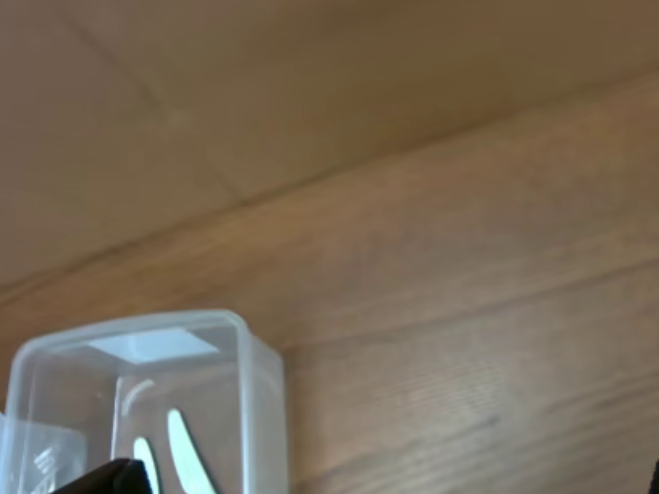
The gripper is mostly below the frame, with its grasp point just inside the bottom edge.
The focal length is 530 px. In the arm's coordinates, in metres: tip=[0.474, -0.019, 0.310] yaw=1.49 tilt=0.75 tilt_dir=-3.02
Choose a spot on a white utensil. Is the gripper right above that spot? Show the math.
White utensil: at (197, 486)
Where the gripper would land: (472, 460)
Error right in the picture ≈ -0.223 m
Error up in the picture ≈ -0.022 m
Picture right, in the arm's axes = (cos(yaw), sin(yaw)) = (cos(1.49), sin(1.49)) = (0.081, 0.997)
Picture up, in the arm's axes = (-sin(yaw), cos(yaw)) = (-0.997, 0.081)
Move = error right × picture right + error up × picture up = -0.223 × (0.081, 0.997) + (-0.022) × (-0.997, 0.081) = (0.004, -0.224) m
New position = tip + move = (0.474, -0.019) + (0.004, -0.224) = (0.478, -0.243) m
Distance to move = √(0.004² + (-0.224)²) = 0.224 m
Lined up (within 0.02 m)? 0.224 ≥ 0.02, so no
